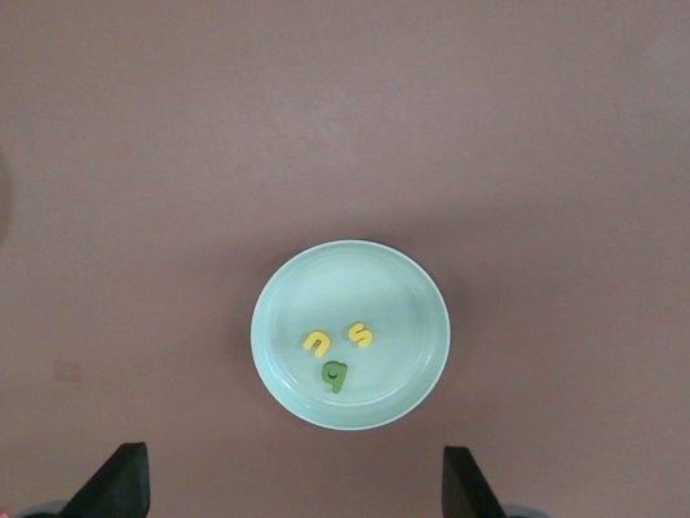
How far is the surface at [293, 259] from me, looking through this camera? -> 483 millimeters.
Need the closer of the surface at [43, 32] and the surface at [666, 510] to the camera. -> The surface at [43, 32].
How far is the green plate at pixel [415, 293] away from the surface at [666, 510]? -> 382 millimeters.
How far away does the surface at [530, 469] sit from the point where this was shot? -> 545 millimeters.
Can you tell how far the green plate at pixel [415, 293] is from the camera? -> 506 millimeters.
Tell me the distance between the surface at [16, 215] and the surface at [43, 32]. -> 181 millimeters.
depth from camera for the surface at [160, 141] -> 494 millimeters.
